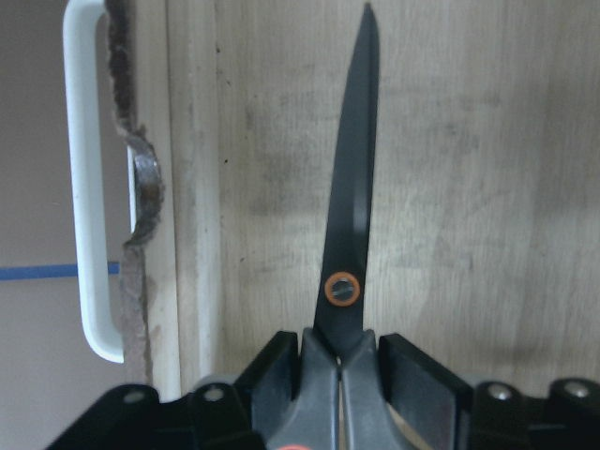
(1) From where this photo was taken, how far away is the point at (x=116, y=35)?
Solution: 0.149 m
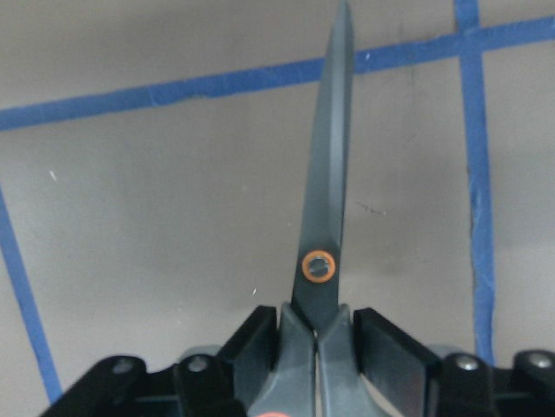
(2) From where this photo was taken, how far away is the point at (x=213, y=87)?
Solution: 0.193 m
